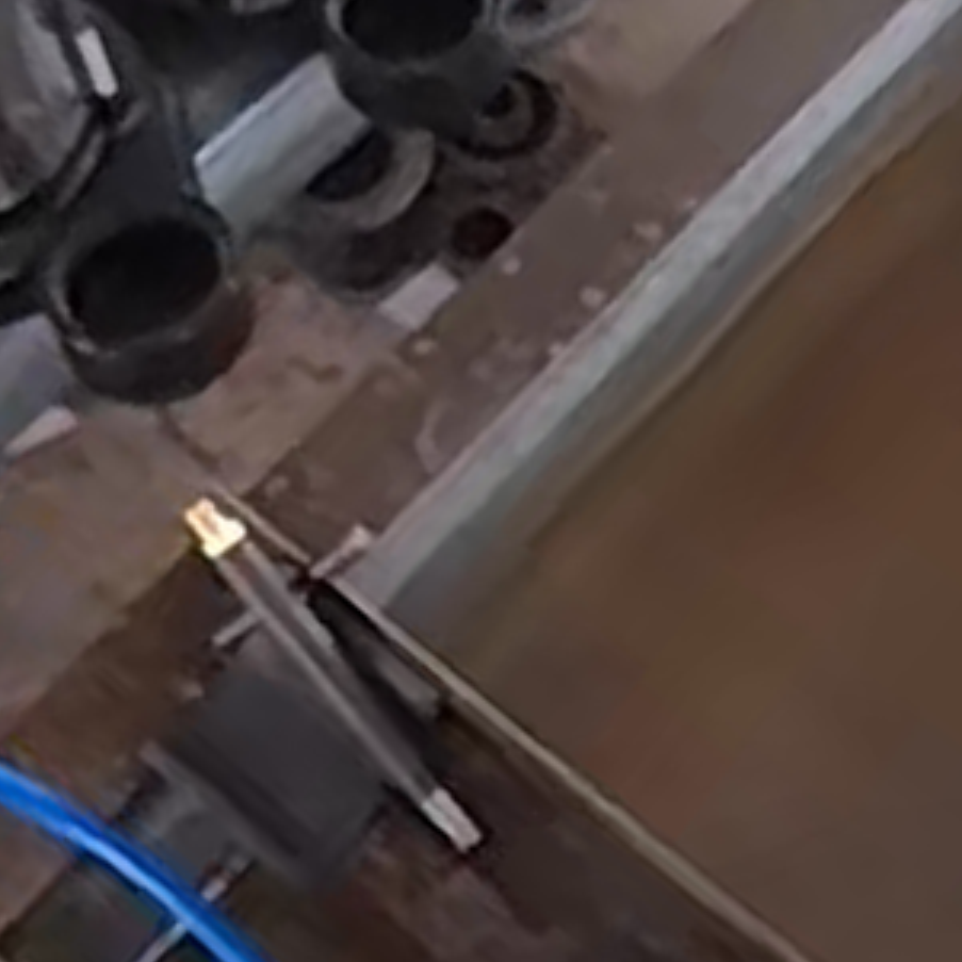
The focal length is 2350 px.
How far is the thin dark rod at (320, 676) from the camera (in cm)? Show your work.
Opposite edges: (199, 498), (469, 854)
True size ≈ 11.7 cm
Apparent size = sqrt((469 - 199)^2 + (854 - 498)^2) = 447 px
Distance = focal length * true size / apparent size = 2350 * 11.7 / 447 = 61.5 cm
